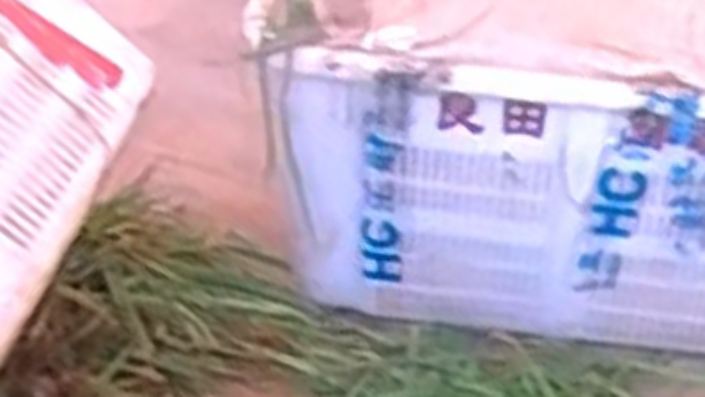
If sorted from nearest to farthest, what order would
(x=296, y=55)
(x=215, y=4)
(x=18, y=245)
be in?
1. (x=18, y=245)
2. (x=296, y=55)
3. (x=215, y=4)

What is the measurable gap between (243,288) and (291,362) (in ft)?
0.495

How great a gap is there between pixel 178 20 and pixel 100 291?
1.012 meters

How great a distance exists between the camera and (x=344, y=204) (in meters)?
1.423

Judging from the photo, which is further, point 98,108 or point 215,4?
point 215,4

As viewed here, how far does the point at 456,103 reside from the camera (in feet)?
4.277

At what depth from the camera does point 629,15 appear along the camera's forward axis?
129.8 cm

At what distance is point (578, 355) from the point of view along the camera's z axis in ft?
4.855

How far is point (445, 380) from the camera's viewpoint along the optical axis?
140.2cm

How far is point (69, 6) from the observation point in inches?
46.85

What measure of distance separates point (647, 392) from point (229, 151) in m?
0.815

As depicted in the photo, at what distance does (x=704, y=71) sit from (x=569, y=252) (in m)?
0.261

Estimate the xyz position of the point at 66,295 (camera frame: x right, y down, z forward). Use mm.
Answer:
(-275, 93, 1308)

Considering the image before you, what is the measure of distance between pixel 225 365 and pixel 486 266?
0.300m

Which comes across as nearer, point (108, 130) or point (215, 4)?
point (108, 130)

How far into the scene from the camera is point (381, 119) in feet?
4.374

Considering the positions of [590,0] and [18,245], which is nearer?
[18,245]

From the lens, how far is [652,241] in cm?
137.7

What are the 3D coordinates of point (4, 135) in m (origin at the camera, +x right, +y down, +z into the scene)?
(-0.277, -0.050, 1.088)

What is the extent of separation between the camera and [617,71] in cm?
125.5

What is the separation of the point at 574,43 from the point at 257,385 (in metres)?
0.484

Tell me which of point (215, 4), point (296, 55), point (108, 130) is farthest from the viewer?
point (215, 4)

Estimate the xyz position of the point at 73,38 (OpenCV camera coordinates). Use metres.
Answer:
(-0.241, -0.139, 1.179)
